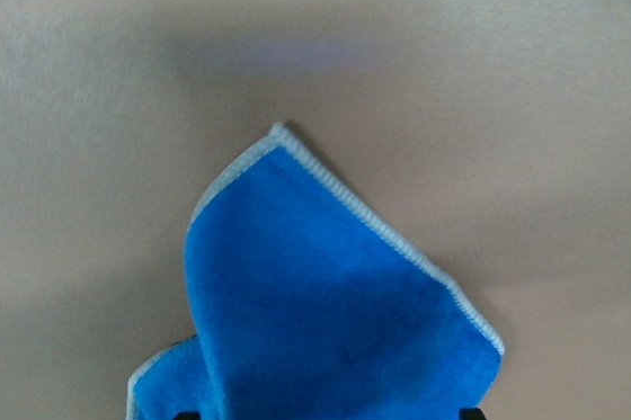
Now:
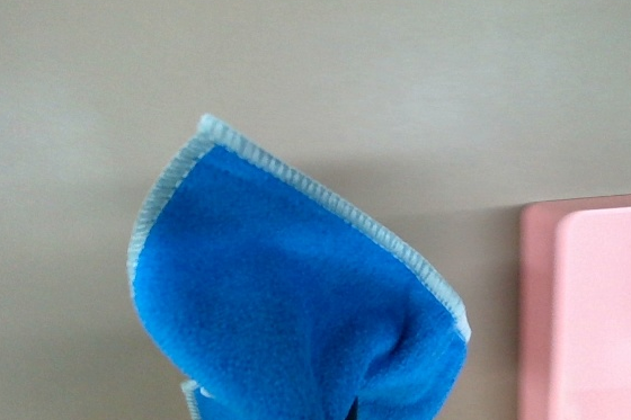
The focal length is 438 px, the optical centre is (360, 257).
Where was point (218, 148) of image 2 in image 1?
moved
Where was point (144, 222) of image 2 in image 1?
moved
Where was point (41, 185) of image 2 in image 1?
[50, 175]
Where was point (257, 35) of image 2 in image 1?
out of view
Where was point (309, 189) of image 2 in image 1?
moved
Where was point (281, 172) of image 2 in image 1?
moved
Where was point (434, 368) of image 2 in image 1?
moved
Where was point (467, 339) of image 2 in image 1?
moved
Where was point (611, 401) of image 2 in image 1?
out of view
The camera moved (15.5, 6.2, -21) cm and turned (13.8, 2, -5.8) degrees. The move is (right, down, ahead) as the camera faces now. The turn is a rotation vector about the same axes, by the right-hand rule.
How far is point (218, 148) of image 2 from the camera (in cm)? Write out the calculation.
In image 1: it moved, so can't triangulate
Estimated depth ≈ 14.0 cm
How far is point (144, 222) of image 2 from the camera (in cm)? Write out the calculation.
In image 1: it moved, so can't triangulate
Estimated depth ≈ 14.1 cm
